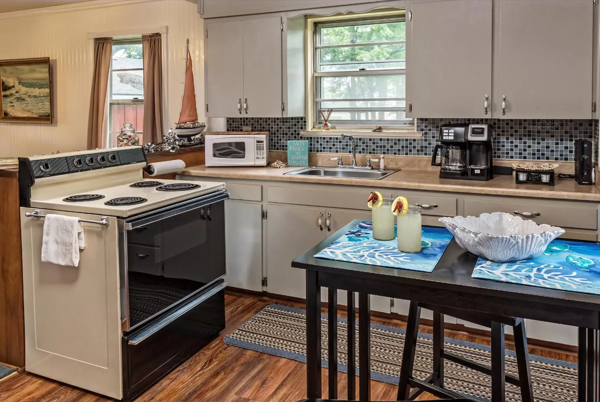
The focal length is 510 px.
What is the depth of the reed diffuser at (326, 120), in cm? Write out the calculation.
Endpoints: (329, 108), (329, 130)
Real size ≈ 17.3 cm
Size in pixels = 130 - 108 = 22 px
Distance = focal length × real size / size in pixels = 510 × 17.3 / 22 = 401.0 cm
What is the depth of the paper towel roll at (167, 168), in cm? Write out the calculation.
Endpoints: (144, 170), (185, 164)
Real size ≈ 27.9 cm
Size in pixels = √((185 - 144)² + (170 - 164)²) = 41 px
Distance = focal length × real size / size in pixels = 510 × 27.9 / 41 = 347.0 cm
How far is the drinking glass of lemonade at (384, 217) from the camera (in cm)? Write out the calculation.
Endpoints: (385, 198), (387, 240)
Real size ≈ 15.2 cm
Size in pixels = √((387 - 385)² + (240 - 198)²) = 42 px
Distance = focal length × real size / size in pixels = 510 × 15.2 / 42 = 184.6 cm
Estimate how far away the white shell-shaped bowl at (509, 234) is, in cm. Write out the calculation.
Endpoints: (455, 240), (565, 231)
Real size ≈ 34.4 cm
Size in pixels = √((565 - 455)² + (240 - 231)²) = 110 px
Distance = focal length × real size / size in pixels = 510 × 34.4 / 110 = 159.5 cm
